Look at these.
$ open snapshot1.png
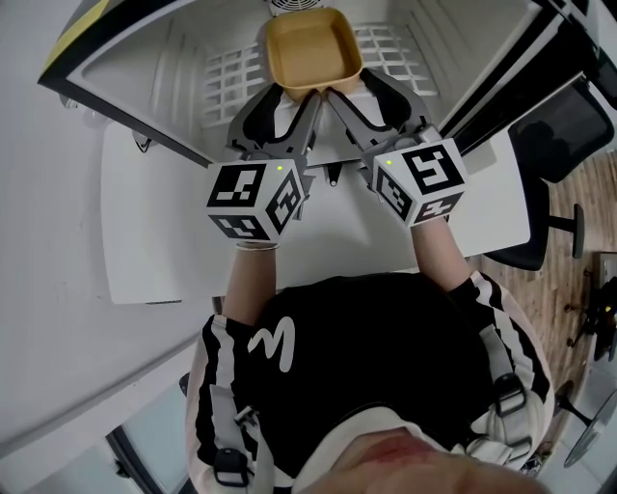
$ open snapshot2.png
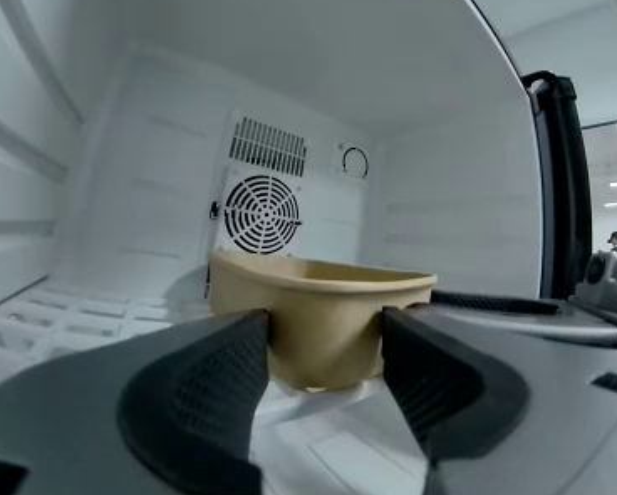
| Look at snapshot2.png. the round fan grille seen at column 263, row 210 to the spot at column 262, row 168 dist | 44 mm |
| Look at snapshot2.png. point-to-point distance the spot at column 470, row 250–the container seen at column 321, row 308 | 218 mm |
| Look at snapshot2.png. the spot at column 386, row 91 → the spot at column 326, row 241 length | 183 mm |
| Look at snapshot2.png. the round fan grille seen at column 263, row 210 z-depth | 254 mm |
